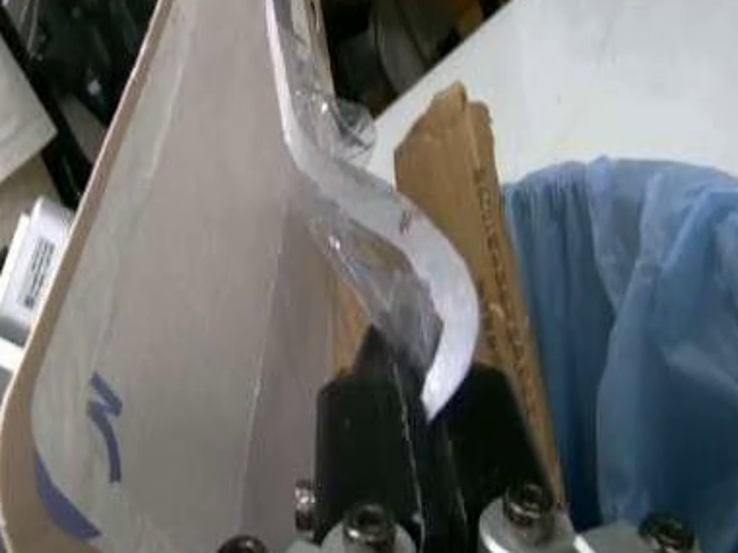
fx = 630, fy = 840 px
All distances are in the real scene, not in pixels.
Straight-line distance, the spot at pixel [4, 169] to the spot at pixel [622, 66]: 872 millimeters.
The distance from the camera to the spot at pixel [354, 51] comes out to 2125 millimeters.
The spot at pixel [527, 66] has a depth from the camera of 536 millimeters.
